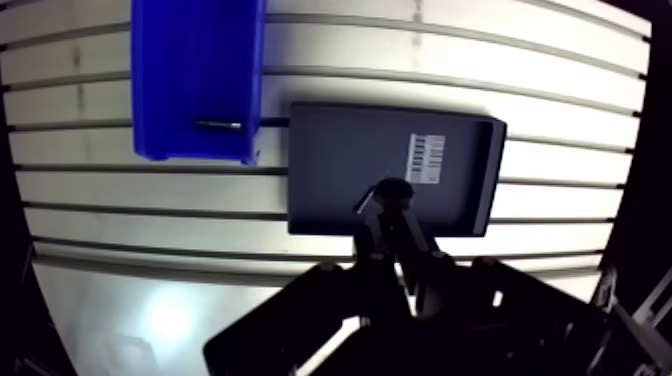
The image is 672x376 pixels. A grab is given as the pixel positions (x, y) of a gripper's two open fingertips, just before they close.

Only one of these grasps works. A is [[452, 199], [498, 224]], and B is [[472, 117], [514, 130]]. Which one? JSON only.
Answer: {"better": "A", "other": "off_balance"}

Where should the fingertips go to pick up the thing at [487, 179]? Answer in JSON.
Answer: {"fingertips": [[464, 155], [506, 165]]}

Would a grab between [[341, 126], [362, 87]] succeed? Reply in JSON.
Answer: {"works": true}

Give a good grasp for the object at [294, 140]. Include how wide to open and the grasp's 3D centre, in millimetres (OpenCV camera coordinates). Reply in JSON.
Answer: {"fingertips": [[326, 85], [327, 126]], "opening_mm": 39, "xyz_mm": [5, -79, 349]}

